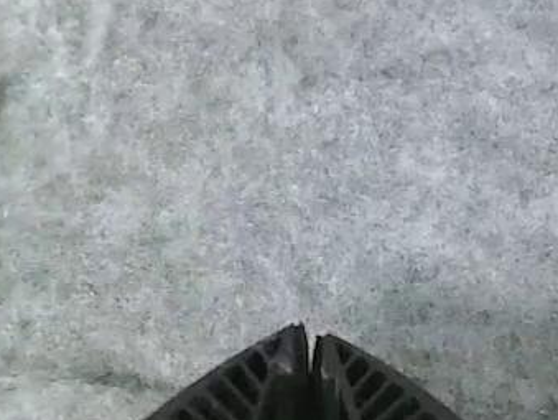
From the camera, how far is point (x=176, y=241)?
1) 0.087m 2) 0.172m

2)

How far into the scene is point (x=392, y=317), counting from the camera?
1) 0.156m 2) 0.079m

1)

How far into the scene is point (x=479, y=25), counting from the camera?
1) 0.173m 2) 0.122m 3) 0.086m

1)

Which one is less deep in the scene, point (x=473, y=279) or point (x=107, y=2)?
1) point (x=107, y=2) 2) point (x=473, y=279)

2)

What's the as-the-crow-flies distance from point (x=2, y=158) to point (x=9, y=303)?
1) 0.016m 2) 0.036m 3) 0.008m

2)

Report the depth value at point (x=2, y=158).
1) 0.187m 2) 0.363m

1)

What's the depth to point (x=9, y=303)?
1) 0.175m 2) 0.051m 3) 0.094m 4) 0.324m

1)

